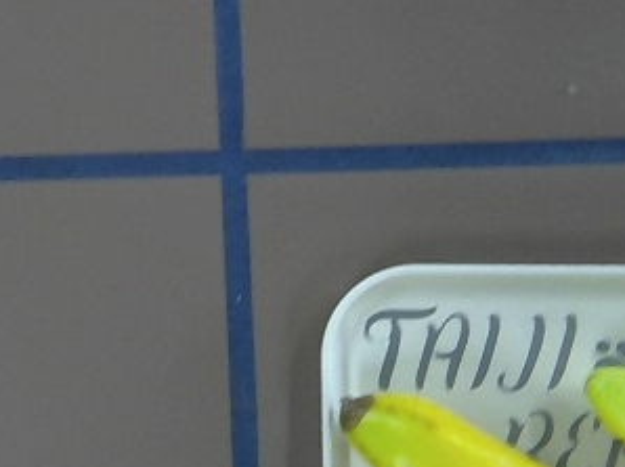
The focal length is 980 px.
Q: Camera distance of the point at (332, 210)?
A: around 37.1 cm
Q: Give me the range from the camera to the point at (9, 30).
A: around 35.5 cm
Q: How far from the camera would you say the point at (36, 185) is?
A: around 35.9 cm
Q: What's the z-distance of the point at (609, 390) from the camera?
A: around 36.6 cm
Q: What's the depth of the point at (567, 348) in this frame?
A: around 38.2 cm
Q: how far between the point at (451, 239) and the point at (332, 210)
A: around 4.6 cm
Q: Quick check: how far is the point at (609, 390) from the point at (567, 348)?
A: around 2.3 cm
